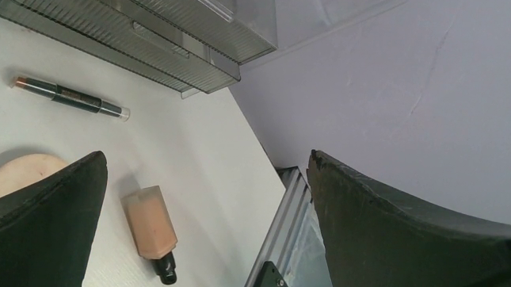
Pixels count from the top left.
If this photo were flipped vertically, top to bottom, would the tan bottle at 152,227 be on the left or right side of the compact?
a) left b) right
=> b
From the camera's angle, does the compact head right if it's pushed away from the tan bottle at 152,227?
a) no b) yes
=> a
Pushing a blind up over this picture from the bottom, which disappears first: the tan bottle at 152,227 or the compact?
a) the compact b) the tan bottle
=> b
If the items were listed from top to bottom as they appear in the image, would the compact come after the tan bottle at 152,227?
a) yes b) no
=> b
